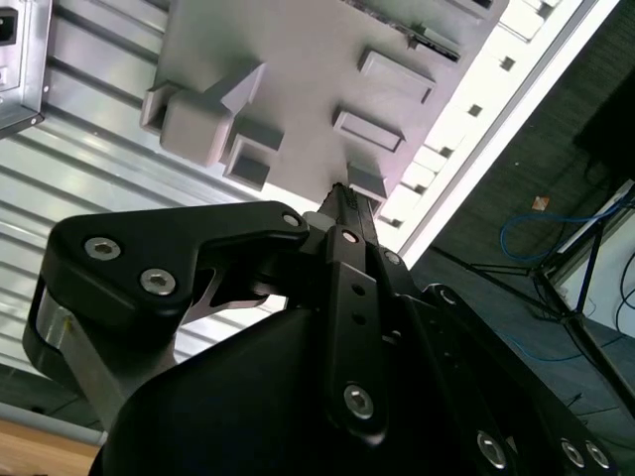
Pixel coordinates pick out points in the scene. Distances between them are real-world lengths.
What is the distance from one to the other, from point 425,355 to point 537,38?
0.984 ft

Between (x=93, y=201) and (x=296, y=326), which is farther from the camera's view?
(x=93, y=201)

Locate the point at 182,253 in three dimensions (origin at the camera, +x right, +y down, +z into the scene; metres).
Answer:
(-0.029, 0.004, 0.086)

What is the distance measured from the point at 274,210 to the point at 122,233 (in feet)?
0.15

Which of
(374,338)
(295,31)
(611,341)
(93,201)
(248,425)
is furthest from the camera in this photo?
(611,341)

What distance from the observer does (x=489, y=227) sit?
1.34m

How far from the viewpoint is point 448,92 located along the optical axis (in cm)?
30.4

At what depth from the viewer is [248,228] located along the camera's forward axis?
0.10 meters

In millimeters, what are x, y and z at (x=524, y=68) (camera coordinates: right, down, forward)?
(160, -127, 299)

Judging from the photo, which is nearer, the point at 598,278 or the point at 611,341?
the point at 598,278

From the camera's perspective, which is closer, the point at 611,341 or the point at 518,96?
the point at 518,96

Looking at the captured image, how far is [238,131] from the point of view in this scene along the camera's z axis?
0.955 ft

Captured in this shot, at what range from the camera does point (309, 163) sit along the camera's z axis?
13.33 inches

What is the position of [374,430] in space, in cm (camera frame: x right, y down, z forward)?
(0.9, 3.2, 6.3)

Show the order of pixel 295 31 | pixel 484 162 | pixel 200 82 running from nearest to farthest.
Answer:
1. pixel 295 31
2. pixel 200 82
3. pixel 484 162

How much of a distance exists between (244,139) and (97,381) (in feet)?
0.78

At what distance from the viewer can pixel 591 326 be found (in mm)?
1493

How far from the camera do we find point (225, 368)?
0.07 m

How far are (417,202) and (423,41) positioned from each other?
14.3cm

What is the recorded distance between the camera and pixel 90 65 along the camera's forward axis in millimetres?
311

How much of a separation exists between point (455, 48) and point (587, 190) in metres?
1.25

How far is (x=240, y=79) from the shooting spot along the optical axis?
24.4 centimetres

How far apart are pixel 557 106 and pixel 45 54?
1.24 m
